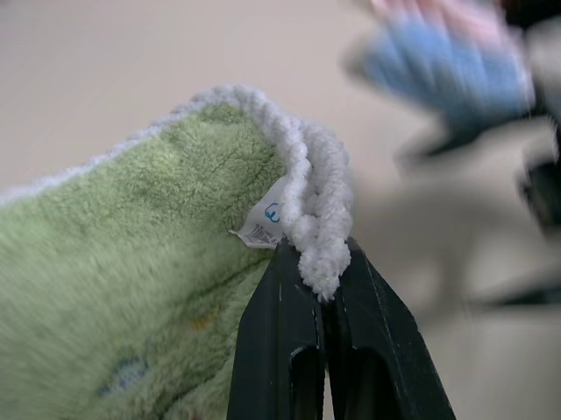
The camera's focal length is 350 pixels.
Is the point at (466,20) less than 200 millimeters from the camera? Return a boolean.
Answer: false
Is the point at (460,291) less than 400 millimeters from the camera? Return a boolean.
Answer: true
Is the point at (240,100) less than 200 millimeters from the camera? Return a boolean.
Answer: true
